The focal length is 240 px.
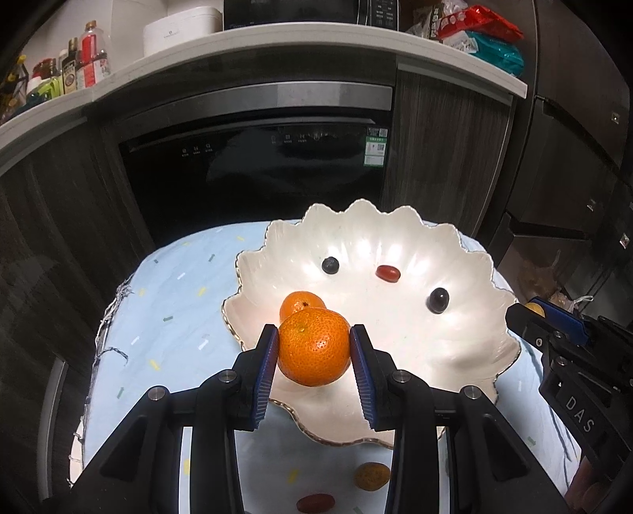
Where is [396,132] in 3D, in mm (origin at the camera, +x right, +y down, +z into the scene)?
(166, -270, 414)

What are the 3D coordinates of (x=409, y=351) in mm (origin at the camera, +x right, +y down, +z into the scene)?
(97, 84, 223)

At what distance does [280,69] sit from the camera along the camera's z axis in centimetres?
31.9

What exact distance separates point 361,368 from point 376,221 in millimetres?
254

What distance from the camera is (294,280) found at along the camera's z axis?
0.910 ft

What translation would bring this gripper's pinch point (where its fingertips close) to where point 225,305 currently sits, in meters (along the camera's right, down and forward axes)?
(-0.070, -0.005, 0.057)

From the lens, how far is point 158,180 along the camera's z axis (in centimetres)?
44.2

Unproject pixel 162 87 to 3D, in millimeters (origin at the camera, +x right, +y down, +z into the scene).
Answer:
(-284, -342, 300)

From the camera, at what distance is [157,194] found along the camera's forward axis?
466mm

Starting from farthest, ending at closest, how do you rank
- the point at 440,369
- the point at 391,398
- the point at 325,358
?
1. the point at 440,369
2. the point at 325,358
3. the point at 391,398

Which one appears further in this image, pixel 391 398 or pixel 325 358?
pixel 325 358

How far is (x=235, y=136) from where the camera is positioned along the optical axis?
0.40m

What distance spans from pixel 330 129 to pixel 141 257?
568 millimetres

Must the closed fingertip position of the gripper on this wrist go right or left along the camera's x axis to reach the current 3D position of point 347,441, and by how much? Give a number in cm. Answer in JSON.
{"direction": "right", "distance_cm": 2.1}

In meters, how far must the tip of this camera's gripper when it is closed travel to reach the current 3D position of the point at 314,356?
0.02

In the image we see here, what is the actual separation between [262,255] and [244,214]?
1.039 ft

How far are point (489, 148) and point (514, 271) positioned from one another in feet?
1.23

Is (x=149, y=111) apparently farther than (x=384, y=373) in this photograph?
Yes

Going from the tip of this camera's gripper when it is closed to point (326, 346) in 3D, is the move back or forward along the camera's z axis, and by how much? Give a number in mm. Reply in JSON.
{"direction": "back", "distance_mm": 21}

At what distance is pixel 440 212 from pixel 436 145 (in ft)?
0.60

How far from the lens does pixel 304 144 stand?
0.43 m

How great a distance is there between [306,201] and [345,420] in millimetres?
448

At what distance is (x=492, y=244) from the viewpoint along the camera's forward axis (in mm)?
547

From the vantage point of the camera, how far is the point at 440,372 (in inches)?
7.77

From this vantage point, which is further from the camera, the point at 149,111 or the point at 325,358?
the point at 149,111

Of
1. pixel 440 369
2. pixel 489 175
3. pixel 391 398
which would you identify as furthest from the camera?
pixel 489 175

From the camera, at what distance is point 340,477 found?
14.4 cm
